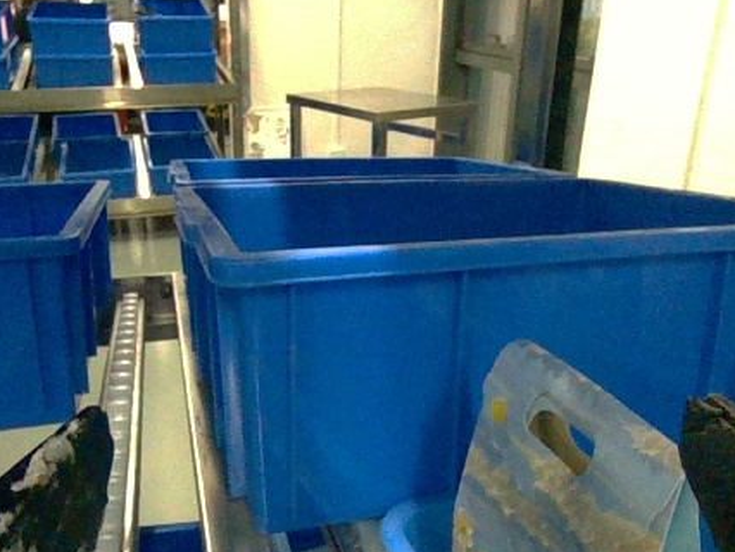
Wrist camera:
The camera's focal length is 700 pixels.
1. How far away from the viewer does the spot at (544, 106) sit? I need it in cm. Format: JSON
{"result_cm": 91.9}
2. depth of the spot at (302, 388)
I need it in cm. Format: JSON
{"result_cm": 38.5}
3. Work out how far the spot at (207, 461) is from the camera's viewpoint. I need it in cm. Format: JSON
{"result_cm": 49.1}
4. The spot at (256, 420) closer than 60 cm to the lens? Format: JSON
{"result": true}
